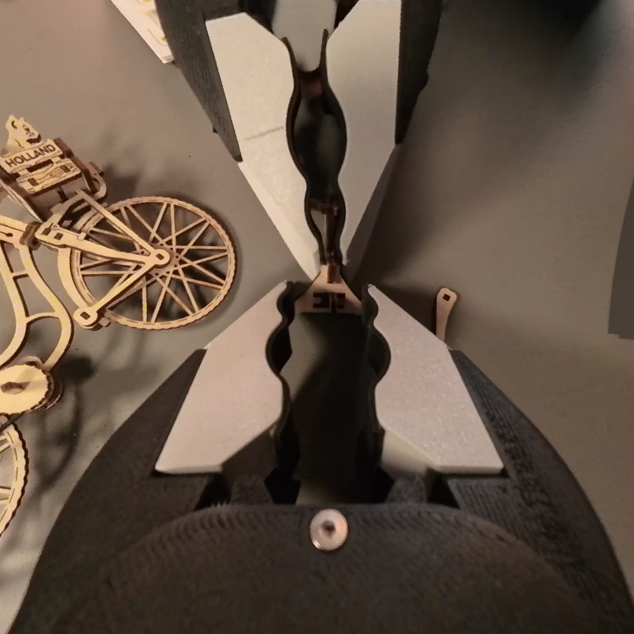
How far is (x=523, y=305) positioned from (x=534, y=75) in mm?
164

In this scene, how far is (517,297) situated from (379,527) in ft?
0.485

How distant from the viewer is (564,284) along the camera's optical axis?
156mm

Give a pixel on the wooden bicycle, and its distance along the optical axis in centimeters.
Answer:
(96, 254), 13.7 centimeters

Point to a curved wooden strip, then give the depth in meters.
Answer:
[444, 310], 0.149 meters

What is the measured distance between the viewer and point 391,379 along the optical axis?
8.3 cm

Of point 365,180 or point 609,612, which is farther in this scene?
point 365,180

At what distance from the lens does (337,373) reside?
0.471 ft

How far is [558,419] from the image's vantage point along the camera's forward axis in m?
0.137

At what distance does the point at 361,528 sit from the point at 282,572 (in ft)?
0.044

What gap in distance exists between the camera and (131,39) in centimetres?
20.1

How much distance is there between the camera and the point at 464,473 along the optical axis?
0.061 metres

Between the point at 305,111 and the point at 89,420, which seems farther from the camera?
the point at 305,111

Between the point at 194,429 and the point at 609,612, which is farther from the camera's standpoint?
the point at 194,429

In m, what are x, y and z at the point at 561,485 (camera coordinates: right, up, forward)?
(0.048, -0.033, 0.058)

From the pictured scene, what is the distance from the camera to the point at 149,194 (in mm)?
170

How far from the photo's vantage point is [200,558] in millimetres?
48

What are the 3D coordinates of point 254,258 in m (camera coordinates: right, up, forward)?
(-0.031, 0.030, 0.160)

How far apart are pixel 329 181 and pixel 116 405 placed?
0.152 meters
